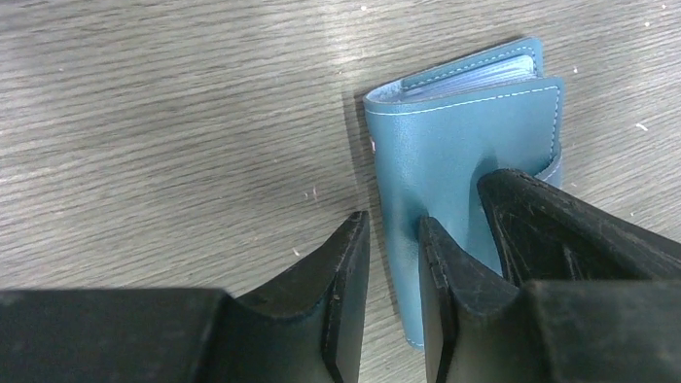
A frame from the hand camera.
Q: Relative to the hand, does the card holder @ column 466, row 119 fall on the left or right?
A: right
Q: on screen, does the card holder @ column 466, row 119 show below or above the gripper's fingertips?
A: above
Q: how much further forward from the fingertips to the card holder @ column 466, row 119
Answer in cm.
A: 2.3 cm
